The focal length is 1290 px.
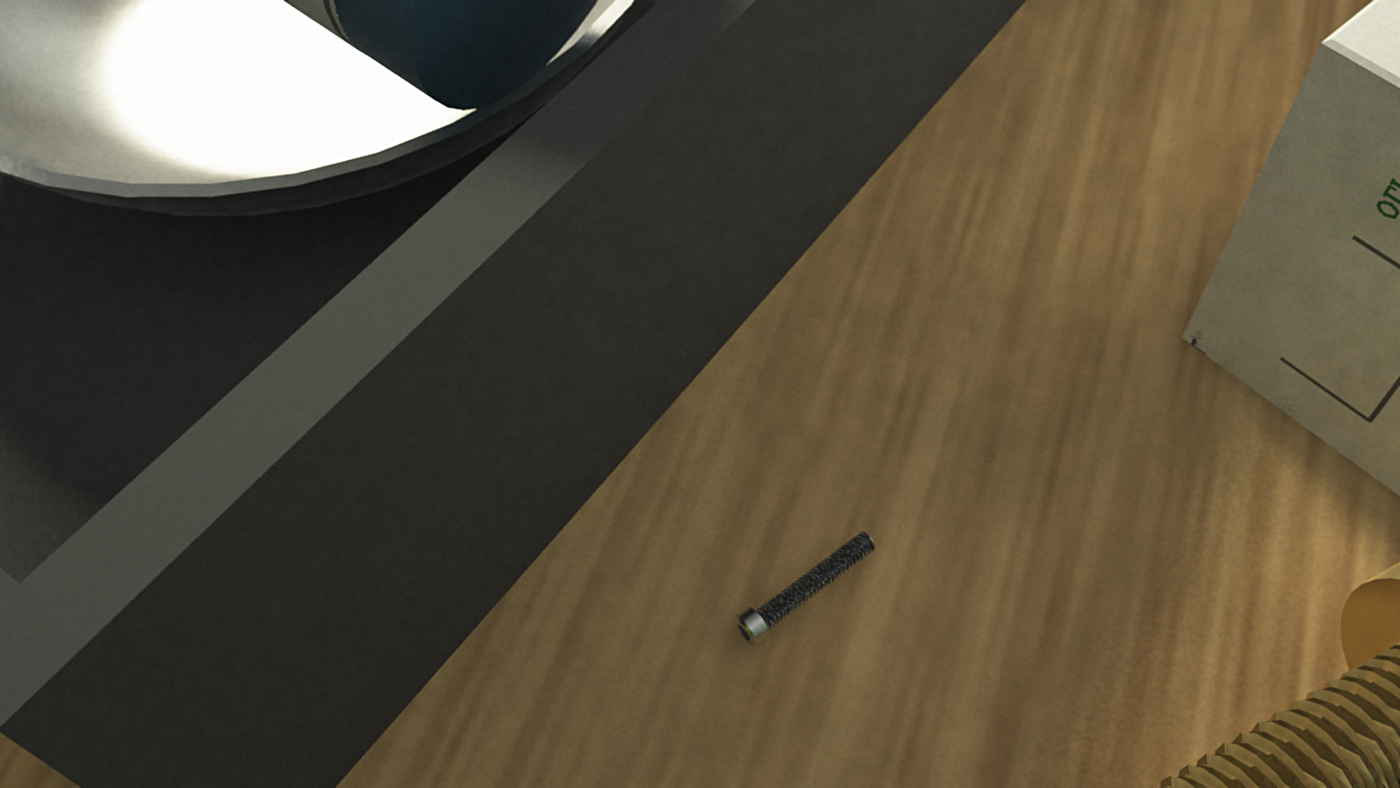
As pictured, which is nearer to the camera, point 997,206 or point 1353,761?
point 1353,761

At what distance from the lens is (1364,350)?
8.30 inches

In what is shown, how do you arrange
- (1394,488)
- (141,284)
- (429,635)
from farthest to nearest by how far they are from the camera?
(141,284), (1394,488), (429,635)

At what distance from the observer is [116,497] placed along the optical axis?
146mm

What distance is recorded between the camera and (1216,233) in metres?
0.258

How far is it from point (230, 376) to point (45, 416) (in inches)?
1.34

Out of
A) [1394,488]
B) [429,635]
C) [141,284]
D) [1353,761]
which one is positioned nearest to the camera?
[1353,761]

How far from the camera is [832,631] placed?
214 mm

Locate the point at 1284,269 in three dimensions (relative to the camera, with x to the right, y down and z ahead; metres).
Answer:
(0.097, -0.021, 0.214)

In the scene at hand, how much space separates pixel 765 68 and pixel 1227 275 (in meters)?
0.090

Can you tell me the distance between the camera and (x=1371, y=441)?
0.726ft

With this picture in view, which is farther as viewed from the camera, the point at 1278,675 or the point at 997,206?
the point at 997,206

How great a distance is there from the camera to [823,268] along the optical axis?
0.257 meters

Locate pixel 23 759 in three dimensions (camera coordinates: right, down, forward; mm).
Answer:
(-108, 59, 207)

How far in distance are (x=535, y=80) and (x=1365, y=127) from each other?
0.437 ft

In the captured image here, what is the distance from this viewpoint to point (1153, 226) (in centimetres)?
26.0

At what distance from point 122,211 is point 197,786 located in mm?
144

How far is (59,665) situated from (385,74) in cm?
17.6

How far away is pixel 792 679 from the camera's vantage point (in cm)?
21.0

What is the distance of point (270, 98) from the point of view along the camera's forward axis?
0.279m

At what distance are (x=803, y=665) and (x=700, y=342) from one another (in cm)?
6.2

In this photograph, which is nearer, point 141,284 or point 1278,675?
point 1278,675

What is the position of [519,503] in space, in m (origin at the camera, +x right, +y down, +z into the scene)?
(-0.029, 0.018, 0.207)
